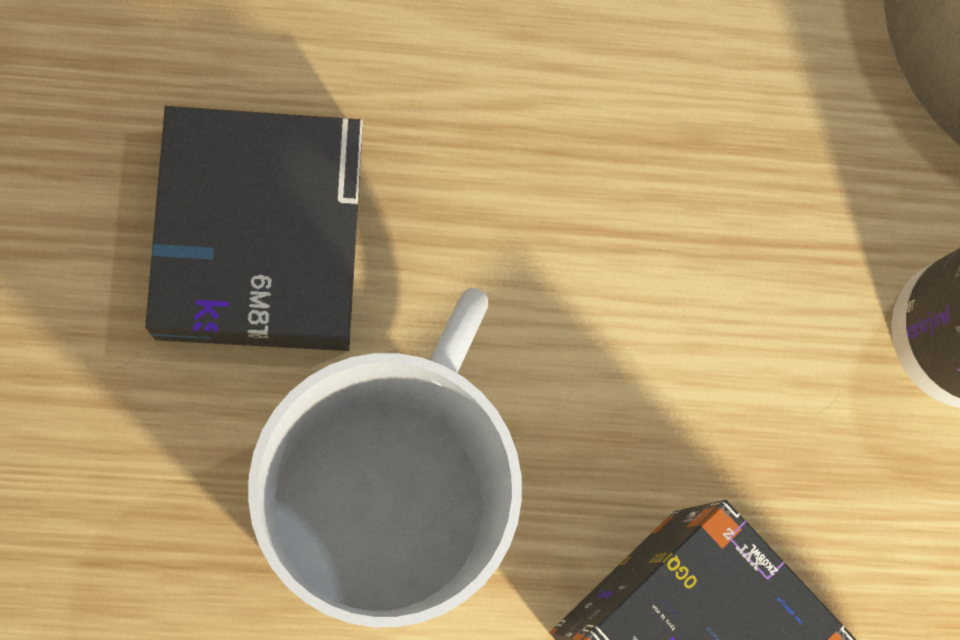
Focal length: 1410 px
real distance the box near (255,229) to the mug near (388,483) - 10.7 cm.
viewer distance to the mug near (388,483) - 52.9 cm.
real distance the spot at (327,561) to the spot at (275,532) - 3.2 cm.
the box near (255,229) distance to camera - 51.6 cm.
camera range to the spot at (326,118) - 52.7 cm.
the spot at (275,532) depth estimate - 49.7 cm.
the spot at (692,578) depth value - 45.9 cm.
